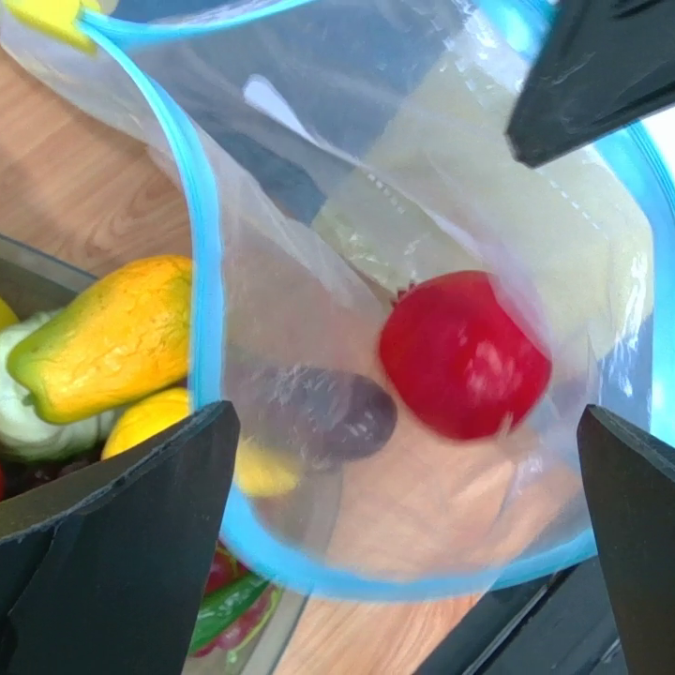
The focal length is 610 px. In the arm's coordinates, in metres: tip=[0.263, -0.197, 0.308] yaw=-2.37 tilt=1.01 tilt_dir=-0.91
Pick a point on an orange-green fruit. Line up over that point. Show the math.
Orange-green fruit: at (104, 354)
Where the gripper would land: (339, 419)
Error right in the picture ≈ -0.117 m
Error up in the picture ≈ 0.029 m
Picture right, in the arm's axes = (cos(yaw), sin(yaw)) = (cos(-2.37), sin(-2.37)) = (-0.717, -0.697)
Picture up, in the arm's axes = (-sin(yaw), cos(yaw)) = (0.697, -0.717)
Move = error right · picture right + error up · picture up = -0.117 · (-0.717, -0.697) + 0.029 · (0.697, -0.717) = (0.104, 0.061) m
New position = tip + move = (0.263, -0.197) + (0.104, 0.061) = (0.367, -0.136) m
Distance to move = √(0.104² + 0.061²) = 0.121 m
Lined up already (within 0.02 m)? 0.121 ≥ 0.02, so no
